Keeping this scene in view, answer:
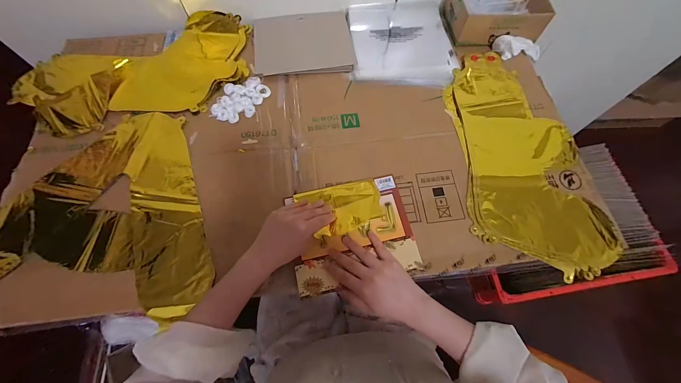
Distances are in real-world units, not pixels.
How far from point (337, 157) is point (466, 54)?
0.366 m

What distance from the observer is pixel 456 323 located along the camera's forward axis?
0.389m

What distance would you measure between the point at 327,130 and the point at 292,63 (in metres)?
0.409

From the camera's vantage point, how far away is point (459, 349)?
38.0 cm

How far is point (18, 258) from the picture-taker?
0.438 m

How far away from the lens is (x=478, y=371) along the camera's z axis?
0.375 meters

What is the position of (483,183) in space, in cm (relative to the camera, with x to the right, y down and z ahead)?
(25.0, -1.3, 50.5)

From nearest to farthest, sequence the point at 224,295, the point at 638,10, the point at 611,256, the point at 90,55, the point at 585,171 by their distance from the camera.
the point at 224,295
the point at 611,256
the point at 585,171
the point at 90,55
the point at 638,10

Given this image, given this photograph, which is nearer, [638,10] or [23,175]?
[23,175]

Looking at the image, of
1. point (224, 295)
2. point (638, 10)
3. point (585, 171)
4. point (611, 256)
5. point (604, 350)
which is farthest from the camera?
point (604, 350)

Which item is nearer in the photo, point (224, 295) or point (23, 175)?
point (224, 295)

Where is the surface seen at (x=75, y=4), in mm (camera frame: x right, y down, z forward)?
(-625, -442, 681)

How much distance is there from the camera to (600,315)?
1.234 m

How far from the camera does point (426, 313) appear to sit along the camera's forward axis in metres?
0.382

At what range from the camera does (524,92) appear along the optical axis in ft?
1.911

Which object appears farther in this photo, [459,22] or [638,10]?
[638,10]

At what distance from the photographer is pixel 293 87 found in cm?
57.1

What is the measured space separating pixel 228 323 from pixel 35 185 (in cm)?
41.1

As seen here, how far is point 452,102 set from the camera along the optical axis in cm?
56.4

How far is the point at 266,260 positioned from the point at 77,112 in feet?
1.545

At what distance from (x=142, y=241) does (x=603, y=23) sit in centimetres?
149.1

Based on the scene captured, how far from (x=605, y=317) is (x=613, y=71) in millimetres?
1001

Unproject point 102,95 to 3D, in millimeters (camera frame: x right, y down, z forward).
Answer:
(-449, -182, 545)
